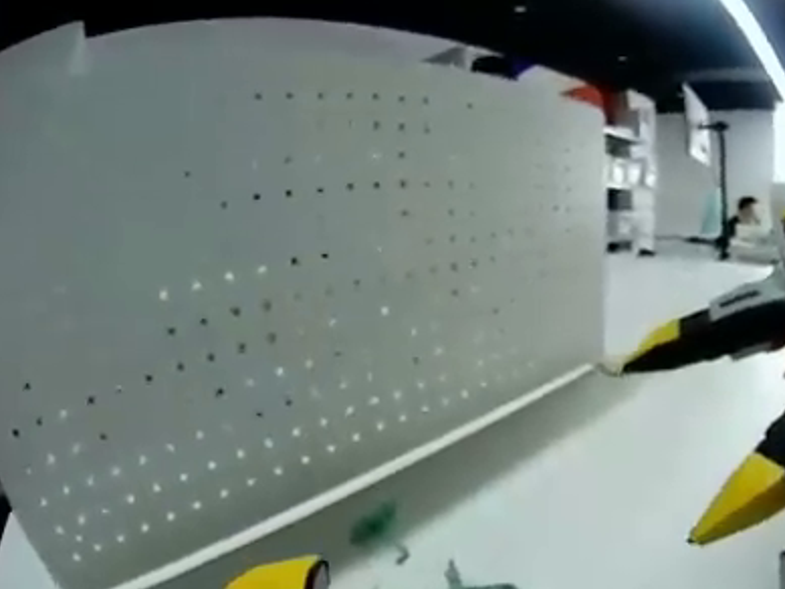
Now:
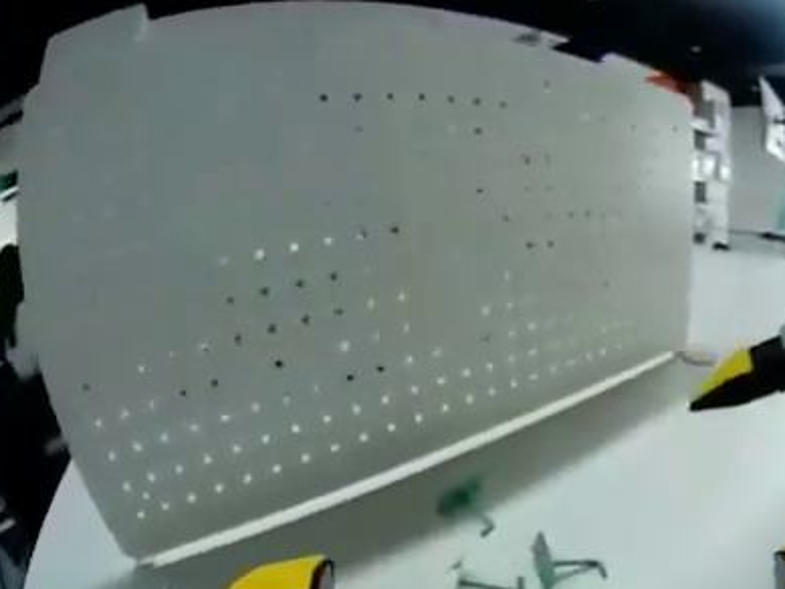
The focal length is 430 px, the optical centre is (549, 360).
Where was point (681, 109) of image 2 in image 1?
[593, 119]
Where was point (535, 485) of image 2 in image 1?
[449, 509]
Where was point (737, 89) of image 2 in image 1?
[662, 97]
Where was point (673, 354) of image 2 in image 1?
[591, 365]
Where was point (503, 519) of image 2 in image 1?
[417, 546]
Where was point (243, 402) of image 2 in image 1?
[161, 441]
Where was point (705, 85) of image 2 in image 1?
[630, 94]
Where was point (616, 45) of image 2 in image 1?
[543, 57]
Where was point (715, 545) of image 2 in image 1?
[633, 561]
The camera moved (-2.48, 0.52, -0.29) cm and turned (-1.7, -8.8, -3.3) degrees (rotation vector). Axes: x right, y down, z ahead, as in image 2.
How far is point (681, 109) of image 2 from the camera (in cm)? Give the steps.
In image 1: (593, 119)
Lens distortion: too large to triangulate
Depth ≈ 48.0 cm
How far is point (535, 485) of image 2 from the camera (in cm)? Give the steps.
In image 1: (449, 509)
Lens distortion: too large to triangulate
Depth ≈ 34.1 cm
